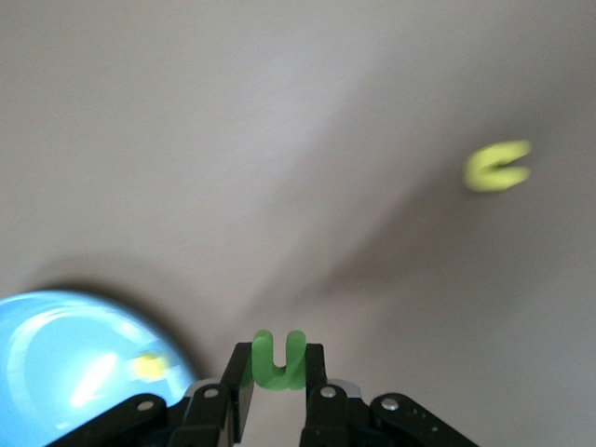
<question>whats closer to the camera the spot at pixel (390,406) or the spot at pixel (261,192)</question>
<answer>spot at pixel (390,406)</answer>
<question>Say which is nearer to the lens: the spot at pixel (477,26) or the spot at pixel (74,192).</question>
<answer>spot at pixel (477,26)</answer>
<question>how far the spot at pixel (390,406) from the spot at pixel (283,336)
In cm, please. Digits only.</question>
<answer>15.0</answer>
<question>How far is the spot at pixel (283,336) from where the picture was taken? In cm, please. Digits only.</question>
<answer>25.0</answer>
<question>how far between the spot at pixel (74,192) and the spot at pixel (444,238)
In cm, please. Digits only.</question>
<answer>24.5</answer>
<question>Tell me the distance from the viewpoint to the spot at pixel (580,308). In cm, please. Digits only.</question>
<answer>21.9</answer>
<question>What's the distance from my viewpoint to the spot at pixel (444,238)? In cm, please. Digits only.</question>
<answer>22.0</answer>
